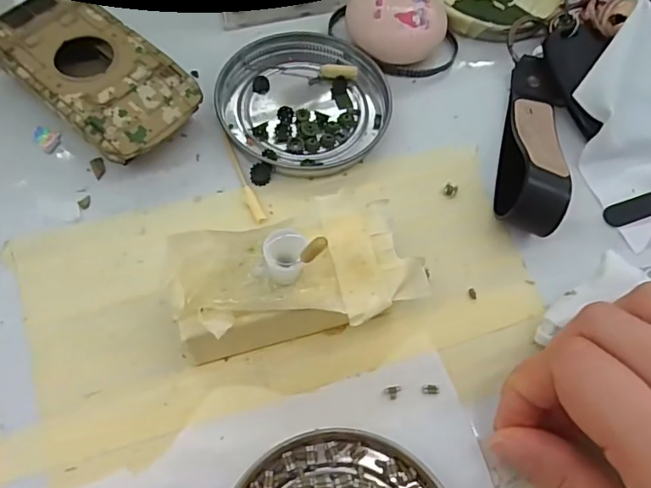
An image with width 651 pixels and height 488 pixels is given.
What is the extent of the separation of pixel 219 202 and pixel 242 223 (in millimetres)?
15

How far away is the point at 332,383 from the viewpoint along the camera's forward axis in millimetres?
198

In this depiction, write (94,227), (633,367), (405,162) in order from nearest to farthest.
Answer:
1. (633,367)
2. (94,227)
3. (405,162)

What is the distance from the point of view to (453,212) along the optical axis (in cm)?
23.6

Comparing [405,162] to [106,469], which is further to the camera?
[405,162]

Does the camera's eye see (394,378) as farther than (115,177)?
No

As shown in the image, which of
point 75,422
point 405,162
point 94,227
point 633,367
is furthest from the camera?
point 405,162

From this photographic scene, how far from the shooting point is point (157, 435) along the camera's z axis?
18.6 cm

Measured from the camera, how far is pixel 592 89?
24.6cm

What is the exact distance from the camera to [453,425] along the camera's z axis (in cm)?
19.4

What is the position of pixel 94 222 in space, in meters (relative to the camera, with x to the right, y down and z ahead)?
(-0.096, -0.009, 0.221)

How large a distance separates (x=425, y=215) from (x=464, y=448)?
9.5 cm

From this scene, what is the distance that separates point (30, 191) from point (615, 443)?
0.759 ft

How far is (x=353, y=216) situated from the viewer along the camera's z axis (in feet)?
0.64

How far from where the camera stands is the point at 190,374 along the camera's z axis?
19.6 cm

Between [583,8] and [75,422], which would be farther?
[583,8]

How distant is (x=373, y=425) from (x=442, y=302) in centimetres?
5.6

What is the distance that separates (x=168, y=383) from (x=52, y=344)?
46 mm

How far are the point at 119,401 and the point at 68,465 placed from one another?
26 mm

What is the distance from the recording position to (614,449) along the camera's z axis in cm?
15.2

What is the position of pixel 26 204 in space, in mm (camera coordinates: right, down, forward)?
(-124, -16, 222)

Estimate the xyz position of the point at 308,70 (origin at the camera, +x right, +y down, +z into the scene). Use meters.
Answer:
(-0.009, -0.086, 0.265)

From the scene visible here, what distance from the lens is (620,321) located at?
0.579 ft
